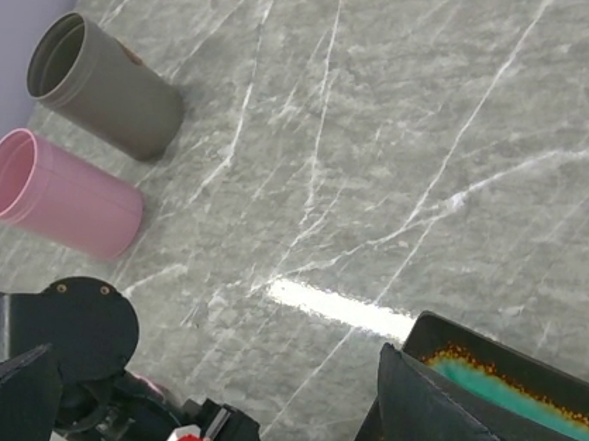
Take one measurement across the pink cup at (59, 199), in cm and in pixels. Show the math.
True span ≈ 9.5 cm
Edges: (42, 234), (80, 159)
Apparent span = √((80 - 42)² + (234 - 159)²) = 84 px
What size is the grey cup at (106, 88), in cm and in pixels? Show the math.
True span ≈ 18.6 cm
Edges: (38, 43), (174, 134)
Apparent span = √((174 - 38)² + (134 - 43)²) = 164 px
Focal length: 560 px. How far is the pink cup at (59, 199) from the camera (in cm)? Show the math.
Depth = focal length × true span / apparent span = 560 × 9.5 / 84 = 63.3 cm
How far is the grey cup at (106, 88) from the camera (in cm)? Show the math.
Depth = focal length × true span / apparent span = 560 × 18.6 / 164 = 63.5 cm
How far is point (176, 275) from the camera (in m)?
0.63
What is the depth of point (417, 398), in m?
0.12
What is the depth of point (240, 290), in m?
0.57
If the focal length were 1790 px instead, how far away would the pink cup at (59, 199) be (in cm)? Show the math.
Depth = focal length × true span / apparent span = 1790 × 9.5 / 84 = 202.4 cm
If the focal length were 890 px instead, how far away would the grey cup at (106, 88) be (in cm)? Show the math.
Depth = focal length × true span / apparent span = 890 × 18.6 / 164 = 100.9 cm
